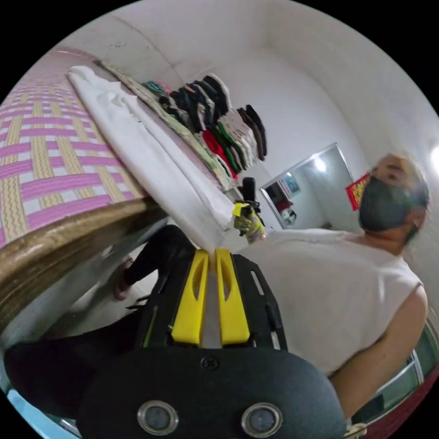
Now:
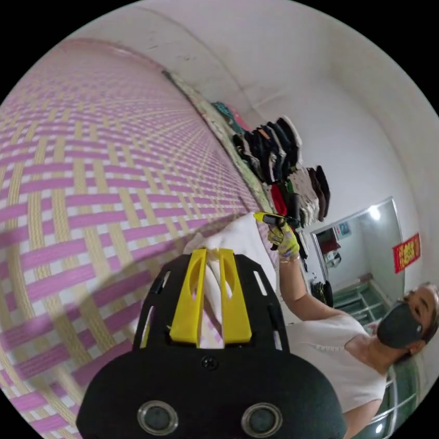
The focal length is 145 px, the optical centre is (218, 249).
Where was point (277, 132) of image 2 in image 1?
[203, 87]
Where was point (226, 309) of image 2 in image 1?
moved
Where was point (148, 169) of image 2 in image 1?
out of view
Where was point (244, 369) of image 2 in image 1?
on the gripper
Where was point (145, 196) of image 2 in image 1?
out of view
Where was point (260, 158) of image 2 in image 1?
[187, 110]
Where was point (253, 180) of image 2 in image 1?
[181, 127]
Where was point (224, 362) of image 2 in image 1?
on the gripper
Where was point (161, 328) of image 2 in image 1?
on the gripper
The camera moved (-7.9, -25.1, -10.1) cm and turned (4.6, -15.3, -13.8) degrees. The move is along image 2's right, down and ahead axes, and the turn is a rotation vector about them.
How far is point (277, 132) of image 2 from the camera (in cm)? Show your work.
In image 1: (203, 87)
Lens distortion: too large to triangulate
Estimated depth ~ 78.9 cm
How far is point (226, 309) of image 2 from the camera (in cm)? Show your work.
In image 1: it moved, so can't triangulate
Estimated depth ~ 7.4 cm
